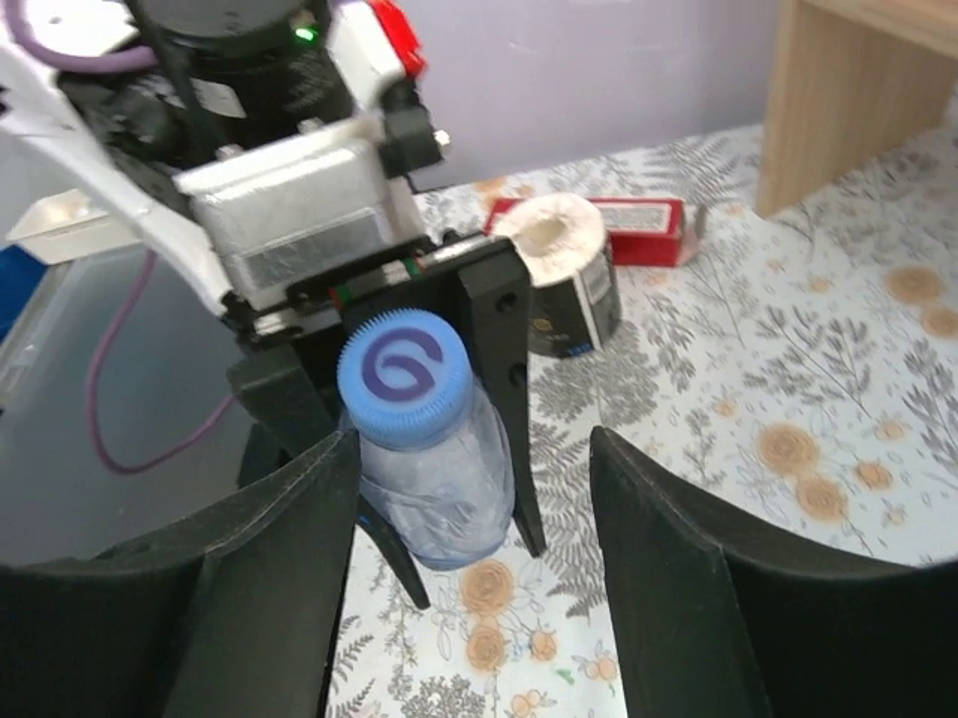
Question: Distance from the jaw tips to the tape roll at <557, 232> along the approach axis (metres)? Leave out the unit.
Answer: 0.294

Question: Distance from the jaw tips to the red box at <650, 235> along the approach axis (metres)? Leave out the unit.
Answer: 0.344

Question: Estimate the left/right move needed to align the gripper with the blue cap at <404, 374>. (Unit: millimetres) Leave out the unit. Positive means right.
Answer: -16

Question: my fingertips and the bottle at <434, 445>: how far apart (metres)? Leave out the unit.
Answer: 0.011

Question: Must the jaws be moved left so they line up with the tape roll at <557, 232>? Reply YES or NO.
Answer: NO.

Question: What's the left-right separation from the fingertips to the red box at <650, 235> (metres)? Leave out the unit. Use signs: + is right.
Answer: 0.152

